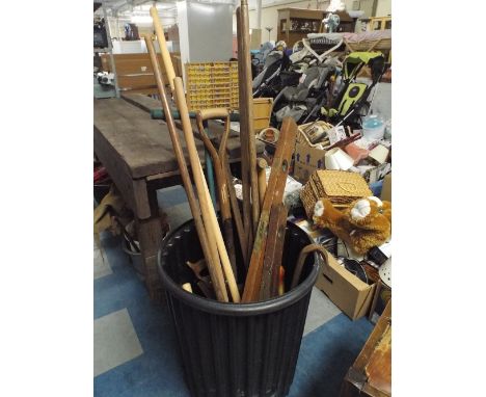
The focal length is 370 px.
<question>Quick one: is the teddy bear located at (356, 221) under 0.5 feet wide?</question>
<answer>No.</answer>
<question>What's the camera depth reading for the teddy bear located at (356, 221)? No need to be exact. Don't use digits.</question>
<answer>Six feet.</answer>
